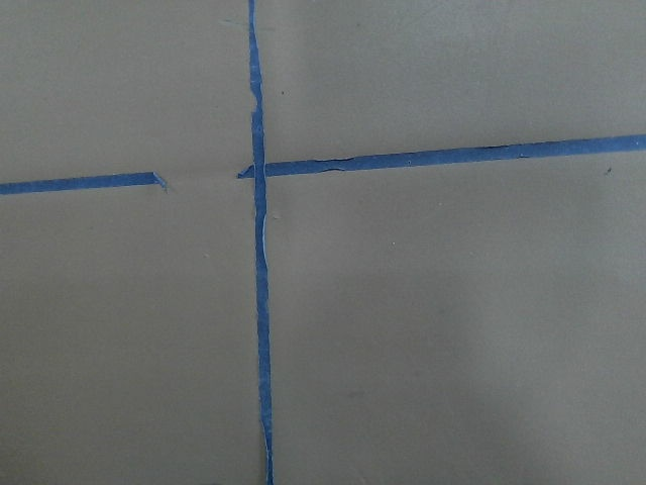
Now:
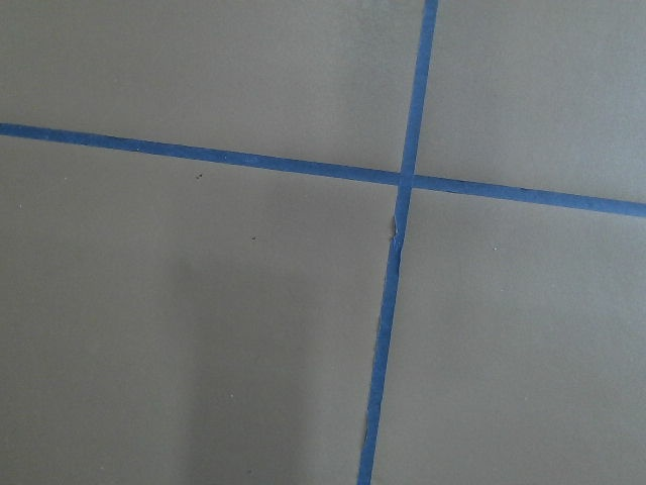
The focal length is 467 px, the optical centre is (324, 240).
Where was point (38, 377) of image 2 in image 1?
[451, 427]
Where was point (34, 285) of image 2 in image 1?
[426, 327]
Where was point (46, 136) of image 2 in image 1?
[405, 162]
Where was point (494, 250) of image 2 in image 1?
out of view
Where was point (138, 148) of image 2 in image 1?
[520, 153]
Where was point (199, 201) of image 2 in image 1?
[609, 201]
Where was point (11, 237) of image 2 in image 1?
[388, 280]
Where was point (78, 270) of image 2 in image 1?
[474, 303]
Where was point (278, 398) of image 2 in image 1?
out of view
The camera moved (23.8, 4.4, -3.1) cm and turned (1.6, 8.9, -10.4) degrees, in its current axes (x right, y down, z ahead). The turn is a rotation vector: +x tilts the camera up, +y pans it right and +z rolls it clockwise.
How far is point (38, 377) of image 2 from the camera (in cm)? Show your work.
Same point in image 1: (451, 427)
Lens distortion: small
With the camera's turn undone = (451, 427) rotated by (-1.6, -8.9, 10.4) degrees = (341, 451)
Shift in x = 341 - 38 = 303 px
Pixels from centre = 341 - 324 = 17 px
Depth = (focal length * move right - pixels from centre * move ahead) / shift = (467 * 23.8 - 17 * (-3.1)) / 303 = (11114.6 - (-52.7)) / 303 = 11167.3 / 303 = 36.9 cm
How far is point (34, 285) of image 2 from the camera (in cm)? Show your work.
Same point in image 1: (426, 327)
Lens distortion: small
With the camera's turn undone = (426, 327) rotated by (-1.6, -8.9, 10.4) degrees = (334, 349)
Shift in x = 334 - 34 = 300 px
Pixels from centre = 334 - 324 = 10 px
Depth = (focal length * move right - pixels from centre * move ahead) / shift = (467 * 23.8 - 10 * (-3.1)) / 300 = (11114.6 - (-31)) / 300 = 11145.6 / 300 = 37.2 cm
